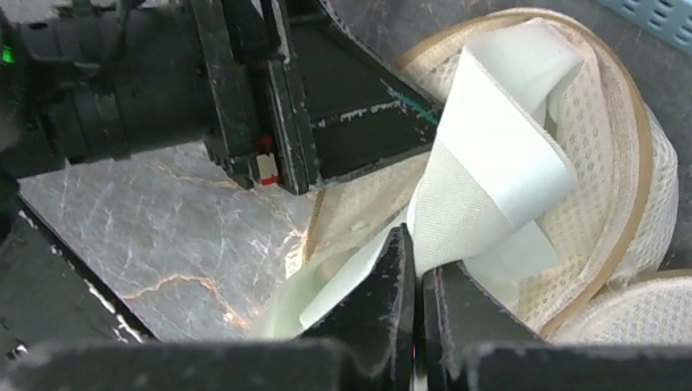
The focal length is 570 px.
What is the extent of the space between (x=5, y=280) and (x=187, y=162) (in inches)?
5.98

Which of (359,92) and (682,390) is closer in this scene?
(682,390)

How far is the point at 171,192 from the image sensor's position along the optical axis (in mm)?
377

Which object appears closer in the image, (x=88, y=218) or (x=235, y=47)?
(x=235, y=47)

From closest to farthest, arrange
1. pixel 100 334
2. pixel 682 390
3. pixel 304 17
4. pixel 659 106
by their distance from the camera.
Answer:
1. pixel 682 390
2. pixel 304 17
3. pixel 659 106
4. pixel 100 334

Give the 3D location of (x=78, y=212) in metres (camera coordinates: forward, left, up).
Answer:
(0.401, 0.171, -0.011)

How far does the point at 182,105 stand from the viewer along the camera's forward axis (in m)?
0.23

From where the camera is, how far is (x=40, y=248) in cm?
40.8

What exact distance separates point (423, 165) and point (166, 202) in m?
0.18

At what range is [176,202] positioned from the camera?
37.6 centimetres

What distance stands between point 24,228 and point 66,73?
243 millimetres

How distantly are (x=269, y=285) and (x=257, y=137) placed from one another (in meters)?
0.15

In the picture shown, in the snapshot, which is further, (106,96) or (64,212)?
(64,212)

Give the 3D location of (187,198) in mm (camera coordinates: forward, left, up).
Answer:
(373, 96, -1)

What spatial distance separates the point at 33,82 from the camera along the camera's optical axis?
0.20 metres

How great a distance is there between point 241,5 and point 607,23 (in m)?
0.19

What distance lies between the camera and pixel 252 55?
0.721 feet

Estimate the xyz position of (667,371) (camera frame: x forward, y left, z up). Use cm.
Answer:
(3.1, -1.9, -1.0)

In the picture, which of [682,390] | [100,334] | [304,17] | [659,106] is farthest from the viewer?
[100,334]

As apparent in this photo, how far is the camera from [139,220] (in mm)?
384

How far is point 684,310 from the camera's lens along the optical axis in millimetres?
233

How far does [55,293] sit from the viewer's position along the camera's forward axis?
0.40 meters

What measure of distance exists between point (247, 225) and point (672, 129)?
0.25 m
